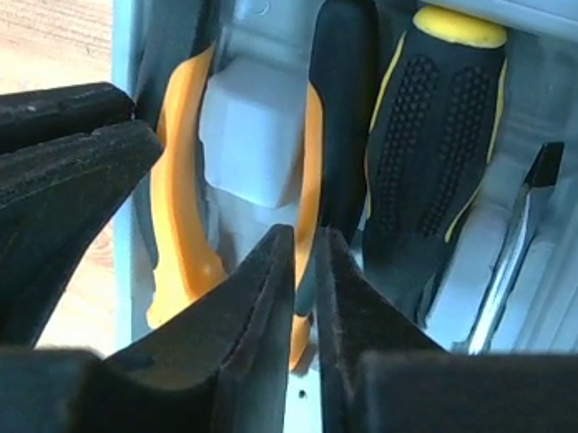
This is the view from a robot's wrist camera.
(1) How far are the fingers' ends from the black-and-yellow screwdriver?
Solution: About 4.5 centimetres straight-line.
(2) Give me the side offset to the orange-and-black pliers, measured from the fingertips.
Solution: Probably 3.0 centimetres to the left.
(3) Would you need to slide right to line up with the thin blade? Answer yes or no.
Solution: Yes
(4) Range to the orange-and-black pliers?
Solution: Its depth is about 15.8 centimetres.
(5) depth from camera for the thin blade
Solution: That's 13.1 centimetres.
